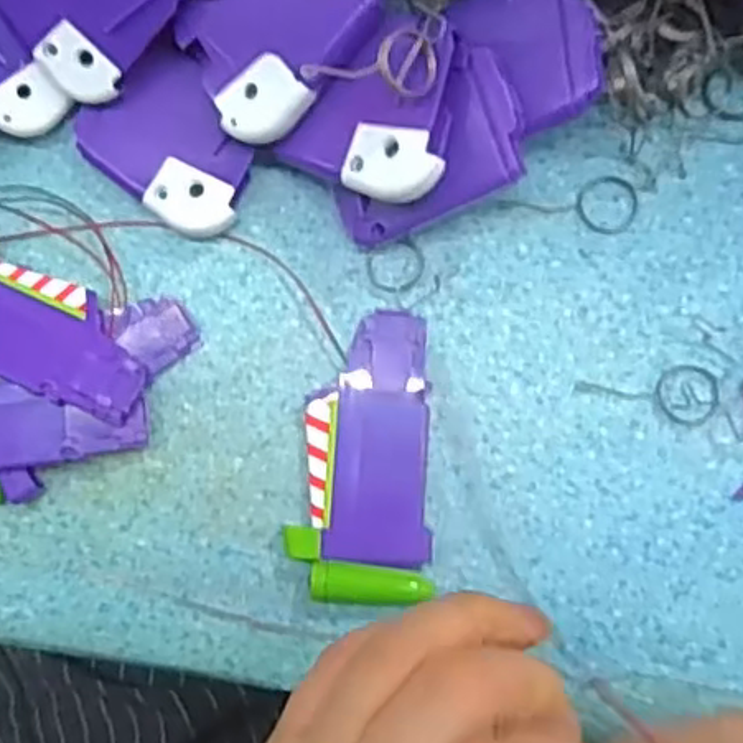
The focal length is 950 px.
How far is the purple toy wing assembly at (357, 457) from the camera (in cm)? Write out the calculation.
Edges: (369, 312), (377, 606)
True size: about 9.2 cm
Apparent size = sqrt((377 - 369)^2 + (606 - 312)^2) = 294 px
Depth = focal length * true size / apparent size = 950 * 9.2 / 294 = 29.7 cm
